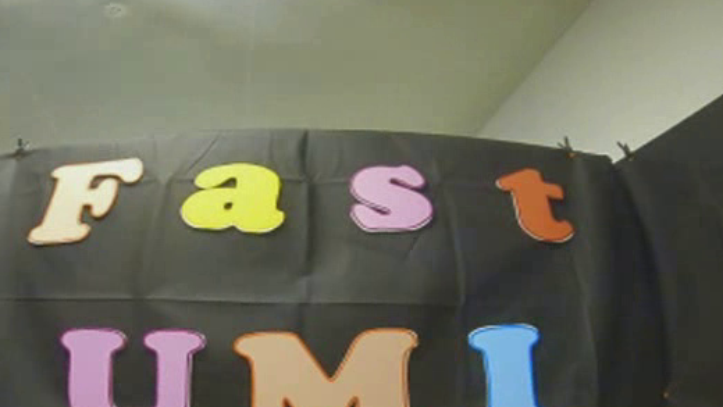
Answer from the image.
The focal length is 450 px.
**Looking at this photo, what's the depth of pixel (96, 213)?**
0.898 m

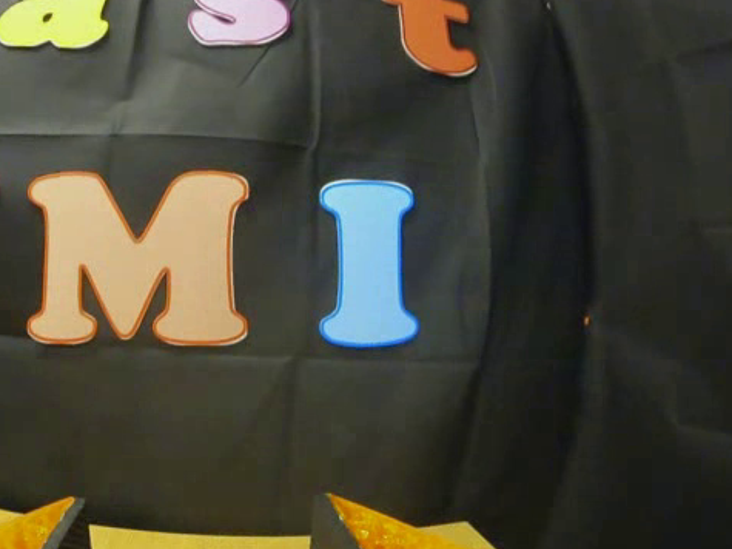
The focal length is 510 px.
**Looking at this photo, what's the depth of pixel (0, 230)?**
0.646 m

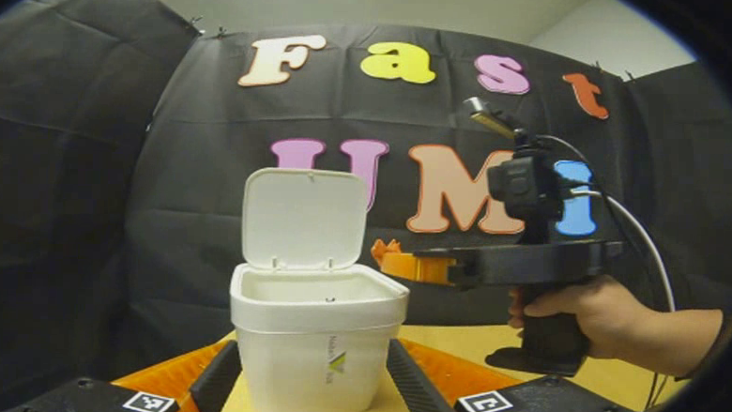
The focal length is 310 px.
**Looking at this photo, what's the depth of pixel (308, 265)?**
0.459 m

